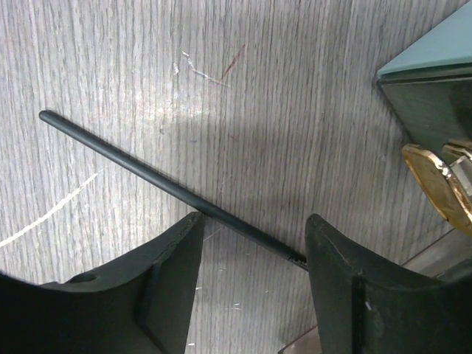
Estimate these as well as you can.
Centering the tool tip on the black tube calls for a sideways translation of 6 cm left.
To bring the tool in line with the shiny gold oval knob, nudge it right.
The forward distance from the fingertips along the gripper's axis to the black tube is 2 cm.
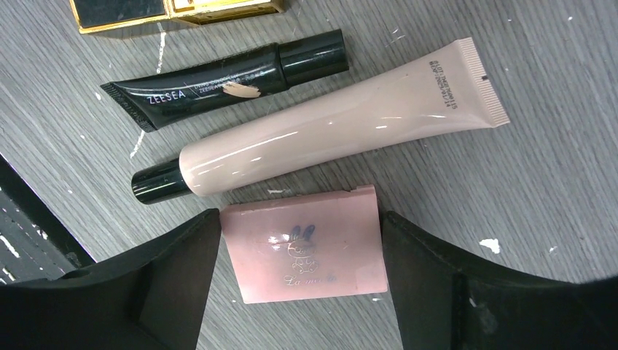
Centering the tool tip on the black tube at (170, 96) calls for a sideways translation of 5 cm left.
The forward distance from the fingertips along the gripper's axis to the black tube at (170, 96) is 2 cm.
